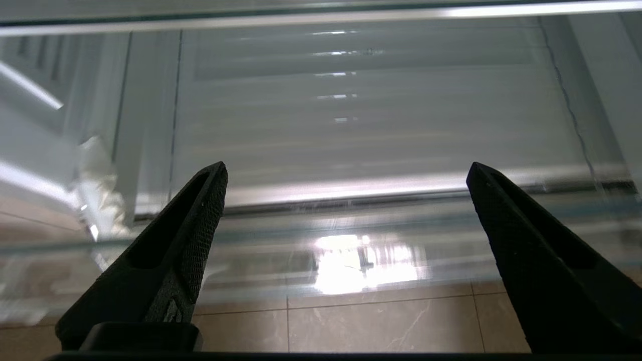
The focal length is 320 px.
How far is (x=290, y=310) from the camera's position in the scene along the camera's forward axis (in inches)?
40.29

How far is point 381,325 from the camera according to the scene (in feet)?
3.353

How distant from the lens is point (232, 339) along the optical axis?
998mm

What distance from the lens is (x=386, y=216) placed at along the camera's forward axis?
12.90 inches

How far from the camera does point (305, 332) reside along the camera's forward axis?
3.299 feet

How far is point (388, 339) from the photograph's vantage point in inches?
39.80

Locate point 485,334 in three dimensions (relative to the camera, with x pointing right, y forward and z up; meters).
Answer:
(0.515, 1.021, -0.490)

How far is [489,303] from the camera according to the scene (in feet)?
3.447

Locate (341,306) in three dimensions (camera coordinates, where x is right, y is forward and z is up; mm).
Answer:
(59, 1032, -403)

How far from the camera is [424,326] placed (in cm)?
102.7

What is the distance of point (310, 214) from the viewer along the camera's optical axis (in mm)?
326
